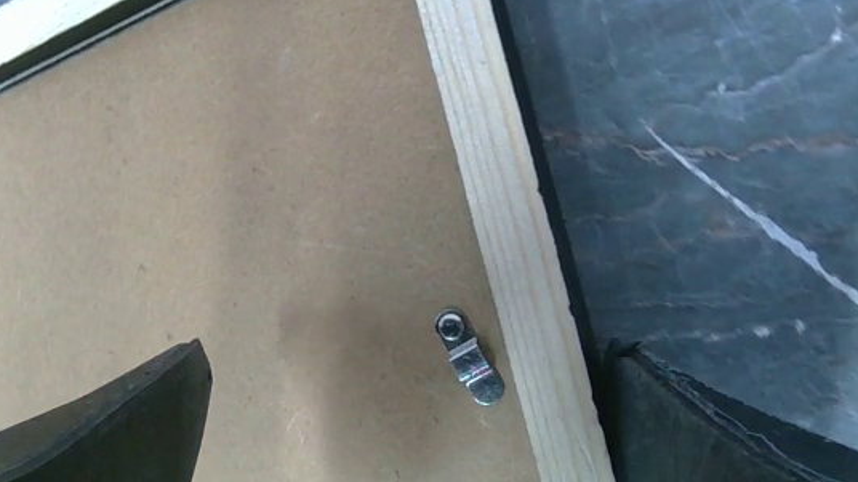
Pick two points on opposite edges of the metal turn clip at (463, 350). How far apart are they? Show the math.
Real size ≈ 2.4 cm
Endpoints: (441, 311), (494, 403)
Size in pixels = √((494 - 441)² + (403 - 311)²) = 106 px
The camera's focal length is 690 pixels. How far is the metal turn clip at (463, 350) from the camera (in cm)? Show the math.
Depth = focal length · real size / size in pixels = 690 · 2.4 / 106 = 15.6 cm
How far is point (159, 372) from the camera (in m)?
0.122
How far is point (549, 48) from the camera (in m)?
0.156
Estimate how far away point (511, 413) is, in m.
0.159
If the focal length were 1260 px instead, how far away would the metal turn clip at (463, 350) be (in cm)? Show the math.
Depth = focal length · real size / size in pixels = 1260 · 2.4 / 106 = 28.5 cm
